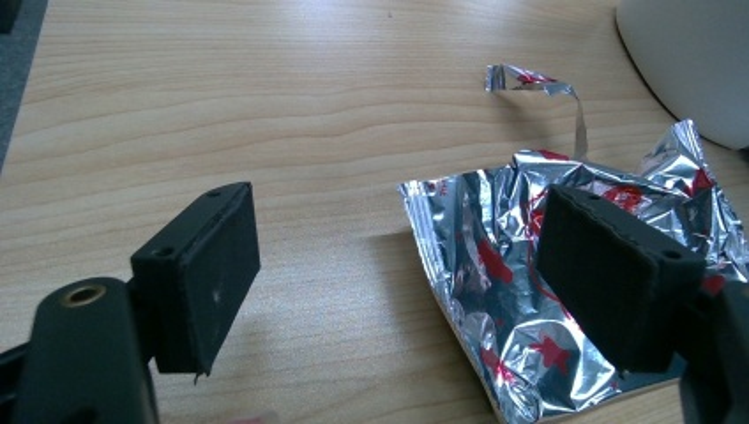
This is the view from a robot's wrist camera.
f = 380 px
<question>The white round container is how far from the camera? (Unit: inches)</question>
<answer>9.1</answer>
